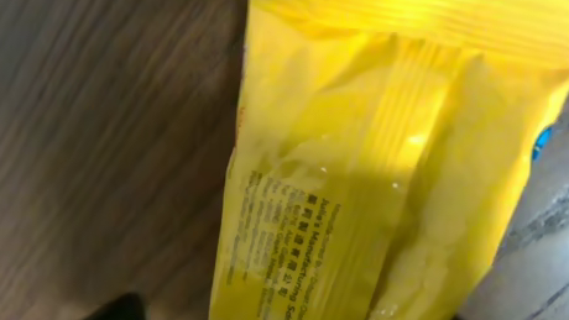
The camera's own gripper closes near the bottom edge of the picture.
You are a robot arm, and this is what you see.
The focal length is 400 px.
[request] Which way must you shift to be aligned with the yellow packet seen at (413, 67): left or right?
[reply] right
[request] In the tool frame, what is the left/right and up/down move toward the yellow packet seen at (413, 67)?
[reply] 27 millimetres to the right / 57 millimetres up
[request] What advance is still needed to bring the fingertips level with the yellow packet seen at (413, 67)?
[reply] 5 millimetres
